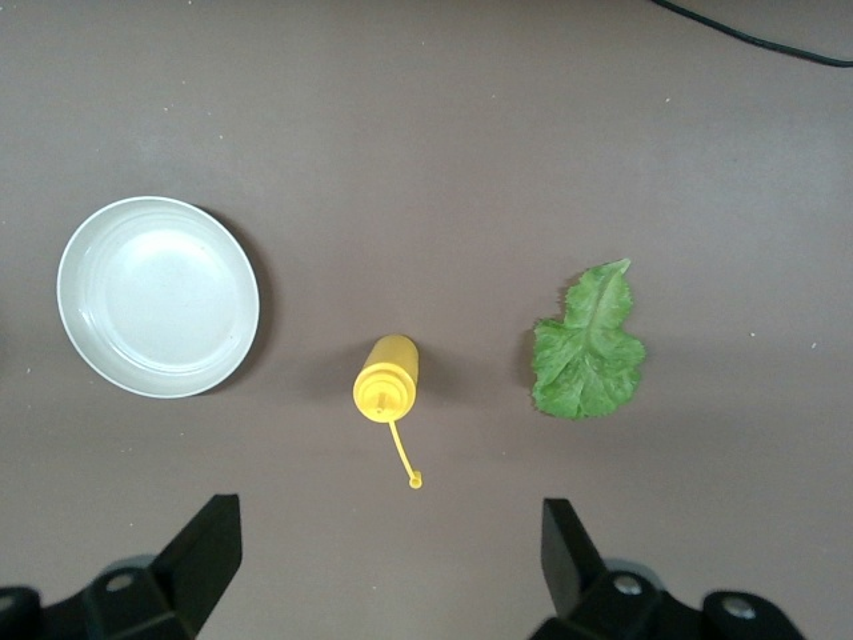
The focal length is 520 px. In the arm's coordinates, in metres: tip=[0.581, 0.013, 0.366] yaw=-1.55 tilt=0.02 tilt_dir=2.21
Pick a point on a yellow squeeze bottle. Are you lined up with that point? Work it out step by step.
Yellow squeeze bottle: at (387, 383)
Going straight down, the gripper lands at: (422, 334)
Gap right in the picture ≈ -0.023 m
Gap up in the picture ≈ -0.014 m
Picture right, in the arm's axes = (cos(yaw), sin(yaw)) = (cos(-1.55), sin(-1.55)) = (0.021, -1.000)
Picture up, in the arm's axes = (-sin(yaw), cos(yaw)) = (1.000, 0.021)
Move = gap right · picture right + gap up · picture up = -0.023 · (0.021, -1.000) + (-0.014) · (1.000, 0.021) = (-0.014, 0.023) m
New position = tip + move = (0.581, 0.013) + (-0.014, 0.023) = (0.567, 0.036) m
Length of the move = √((-0.014)² + 0.023²) = 0.027 m
Lined up (within 0.02 m)? 0.027 ≥ 0.02, so no
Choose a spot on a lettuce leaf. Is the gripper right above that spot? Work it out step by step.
Lettuce leaf: at (588, 360)
Going straight down, the gripper lands at: (422, 334)
Gap right in the picture ≈ 0.167 m
Gap up in the picture ≈ -0.027 m
Picture right, in the arm's axes = (cos(yaw), sin(yaw)) = (cos(-1.55), sin(-1.55)) = (0.021, -1.000)
Picture up, in the arm's axes = (-sin(yaw), cos(yaw)) = (1.000, 0.021)
Move = gap right · picture right + gap up · picture up = 0.167 · (0.021, -1.000) + (-0.027) · (1.000, 0.021) = (-0.023, -0.168) m
New position = tip + move = (0.581, 0.013) + (-0.023, -0.168) = (0.558, -0.155) m
Length of the move = √((-0.023)² + (-0.168)²) = 0.170 m
Lined up (within 0.02 m)? 0.170 ≥ 0.02, so no
